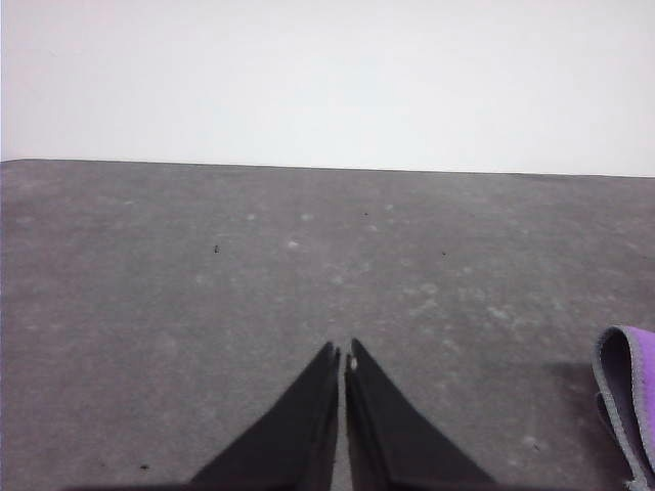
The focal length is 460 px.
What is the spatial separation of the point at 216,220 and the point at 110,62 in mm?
304

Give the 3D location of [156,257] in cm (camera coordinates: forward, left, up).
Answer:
(44.8, 17.7, -1.2)

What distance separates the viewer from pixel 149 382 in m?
0.302

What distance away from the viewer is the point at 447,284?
17.18 inches

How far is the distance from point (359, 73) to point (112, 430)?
0.569m

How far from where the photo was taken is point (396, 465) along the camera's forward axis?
2.88 inches

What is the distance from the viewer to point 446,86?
2.297 feet

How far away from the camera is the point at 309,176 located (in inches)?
27.42

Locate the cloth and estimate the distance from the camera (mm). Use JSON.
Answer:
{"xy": [629, 399], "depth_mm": 278}

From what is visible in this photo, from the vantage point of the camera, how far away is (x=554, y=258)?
501 mm

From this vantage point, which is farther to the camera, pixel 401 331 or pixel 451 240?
pixel 451 240

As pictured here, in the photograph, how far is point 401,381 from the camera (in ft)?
1.040

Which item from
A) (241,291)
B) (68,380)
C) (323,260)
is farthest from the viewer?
(323,260)

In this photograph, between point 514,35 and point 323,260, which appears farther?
point 514,35

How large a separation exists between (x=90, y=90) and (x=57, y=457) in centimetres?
56.5

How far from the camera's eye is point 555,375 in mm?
333

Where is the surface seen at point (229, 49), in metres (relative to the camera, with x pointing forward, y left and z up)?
(0.651, 0.155, 0.272)

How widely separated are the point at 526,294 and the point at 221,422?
0.963ft
